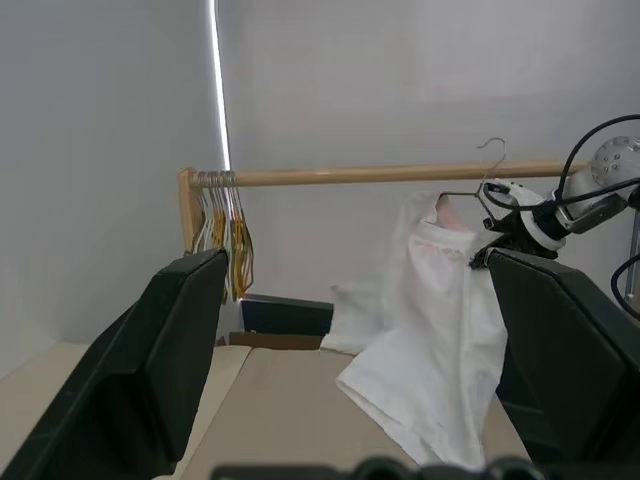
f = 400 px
Distance of the wooden rail located at [381, 175] from the lens in centimetres?
About 63.0 cm.

Along the viewing direction, how far away is the spot at [594, 215] in centimetres?
About 40.3 cm.

What's the depth to the spot at [357, 427] in centimetres?
About 51.4 cm.

Between the spot at [75, 370] and the spot at [630, 181], what's closest to the camera?
The spot at [75, 370].

Given the spot at [211, 302] and the spot at [438, 436], return the one closer to the camera.
The spot at [211, 302].

